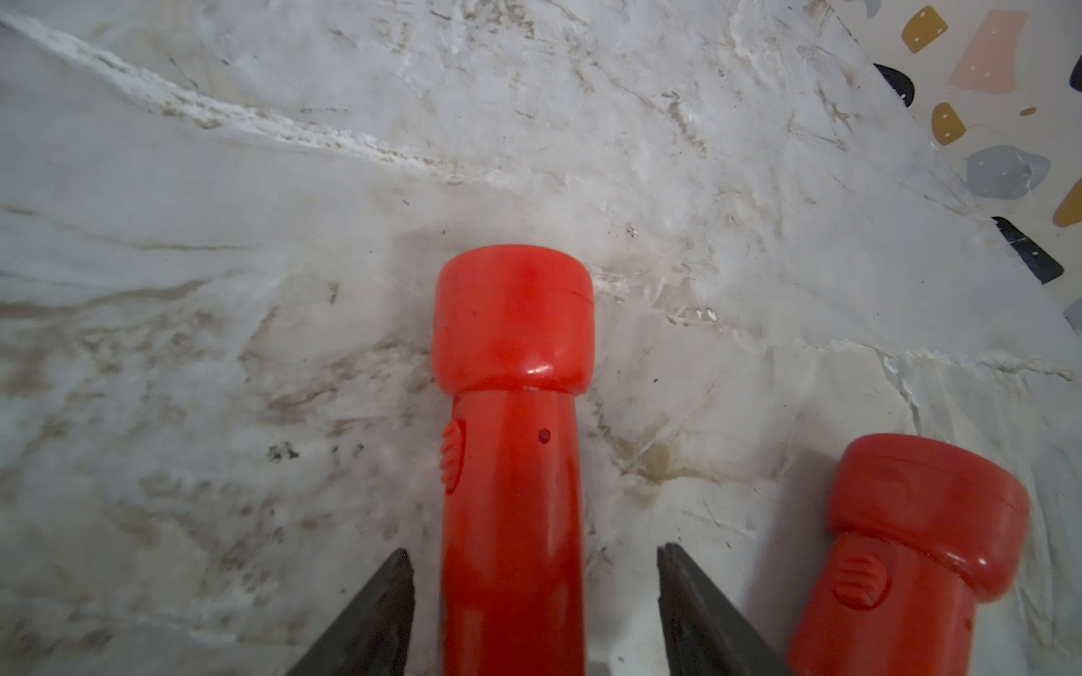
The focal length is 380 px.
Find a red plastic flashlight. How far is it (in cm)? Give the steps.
Location: (511, 468)
Edge pixels: (441, 460), (579, 460)
Size in pixels = 579 − 441 = 138 px
Real size ≈ 3.4 cm
Depth = focal length × real size / size in pixels = 380 × 3.4 / 138 = 9.4 cm
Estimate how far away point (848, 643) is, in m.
0.107
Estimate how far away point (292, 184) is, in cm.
12.7
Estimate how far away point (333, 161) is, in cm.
13.3
